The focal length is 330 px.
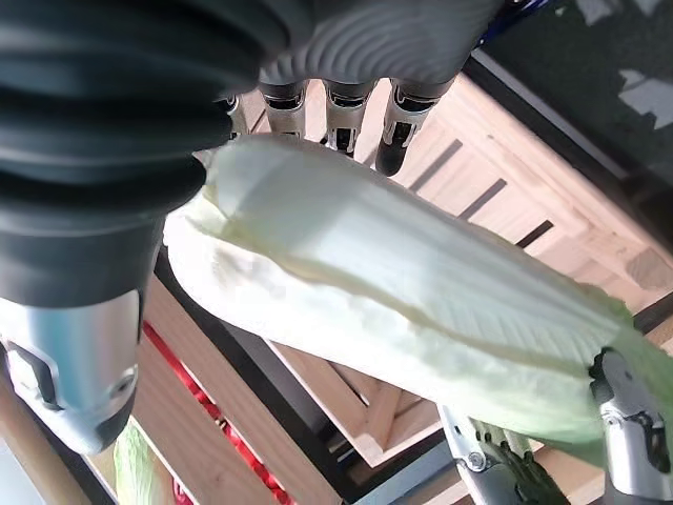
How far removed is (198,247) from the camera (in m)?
0.092

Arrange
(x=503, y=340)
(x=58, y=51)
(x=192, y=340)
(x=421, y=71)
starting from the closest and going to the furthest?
(x=58, y=51) < (x=421, y=71) < (x=503, y=340) < (x=192, y=340)

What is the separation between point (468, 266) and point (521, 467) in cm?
12.9

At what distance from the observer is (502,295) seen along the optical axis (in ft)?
0.391

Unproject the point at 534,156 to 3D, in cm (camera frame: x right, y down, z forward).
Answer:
(21.7, -11.4, 33.7)

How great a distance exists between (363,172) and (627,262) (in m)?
0.360

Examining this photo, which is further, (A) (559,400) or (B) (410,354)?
(A) (559,400)

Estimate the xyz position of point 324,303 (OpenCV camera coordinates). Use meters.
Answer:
(0.001, 0.010, 0.094)

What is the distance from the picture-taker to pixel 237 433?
41.2 cm

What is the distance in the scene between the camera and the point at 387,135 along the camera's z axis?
0.486 ft

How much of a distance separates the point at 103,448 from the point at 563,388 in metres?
0.153

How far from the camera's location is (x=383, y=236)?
0.103 meters

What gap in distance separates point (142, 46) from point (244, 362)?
467 millimetres

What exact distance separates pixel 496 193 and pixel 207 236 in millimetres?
450

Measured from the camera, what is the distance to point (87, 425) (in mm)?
67

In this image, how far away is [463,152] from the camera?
44.9cm

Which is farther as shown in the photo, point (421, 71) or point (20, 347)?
point (421, 71)

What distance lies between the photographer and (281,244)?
94 mm

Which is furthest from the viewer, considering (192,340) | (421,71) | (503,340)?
(192,340)

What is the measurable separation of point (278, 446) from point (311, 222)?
40.9 centimetres

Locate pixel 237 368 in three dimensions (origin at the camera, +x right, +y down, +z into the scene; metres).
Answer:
(-0.114, 0.139, 0.461)

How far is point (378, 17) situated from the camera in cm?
6.9
